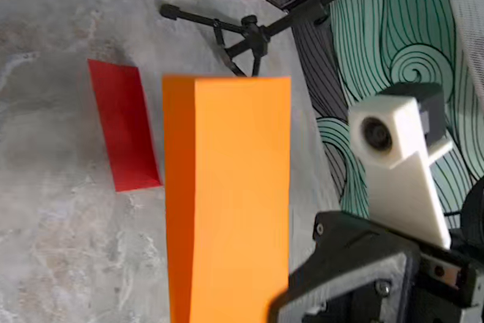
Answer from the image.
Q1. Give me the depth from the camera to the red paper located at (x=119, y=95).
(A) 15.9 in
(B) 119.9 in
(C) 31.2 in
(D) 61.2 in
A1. A

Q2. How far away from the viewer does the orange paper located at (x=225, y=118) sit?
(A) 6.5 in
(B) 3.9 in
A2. A

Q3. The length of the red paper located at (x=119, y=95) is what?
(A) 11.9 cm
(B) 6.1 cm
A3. A

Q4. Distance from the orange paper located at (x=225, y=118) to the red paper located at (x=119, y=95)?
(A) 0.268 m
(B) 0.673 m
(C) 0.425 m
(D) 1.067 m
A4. A

